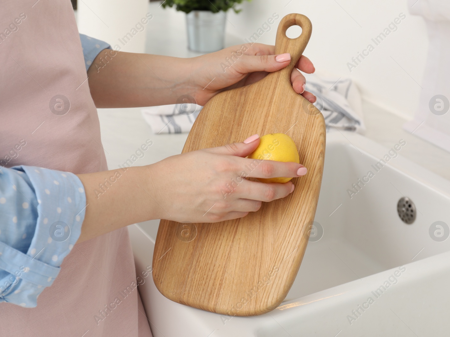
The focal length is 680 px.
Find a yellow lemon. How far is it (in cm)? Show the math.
Position in the image: (276, 152)
Edge pixels: (274, 182), (277, 133)
Size in the image = sqrt((277 - 274)**2 + (182 - 133)**2) = 49 px
True size ~ 5.6 cm
Distance from the camera = focal length * true size / size in the image = 680 * 5.6 / 49 = 77.7 cm
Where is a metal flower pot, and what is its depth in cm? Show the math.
Position in the image: (205, 31)
Edge pixels: (203, 10), (209, 52)
Size in the image = sqrt((209 - 203)**2 + (52 - 10)**2) = 42 px
True size ~ 11.5 cm
Distance from the camera = focal length * true size / size in the image = 680 * 11.5 / 42 = 186.2 cm
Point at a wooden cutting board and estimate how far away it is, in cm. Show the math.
Position in the image: (262, 234)
Edge pixels: (214, 310), (303, 15)
Size in the image = sqrt((303 - 214)**2 + (310 - 15)**2) = 308 px
True size ~ 37.1 cm
Distance from the camera = focal length * true size / size in the image = 680 * 37.1 / 308 = 81.9 cm
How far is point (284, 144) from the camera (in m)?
0.776
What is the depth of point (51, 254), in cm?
65.9
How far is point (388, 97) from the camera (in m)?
1.494
